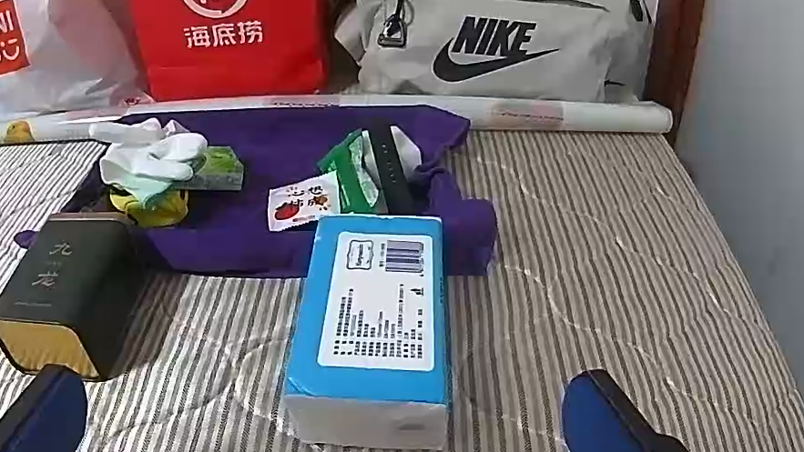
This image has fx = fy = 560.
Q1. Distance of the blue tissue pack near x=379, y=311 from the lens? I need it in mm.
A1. ~329 millimeters

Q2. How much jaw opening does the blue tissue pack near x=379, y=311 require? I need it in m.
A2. ~0.089 meters

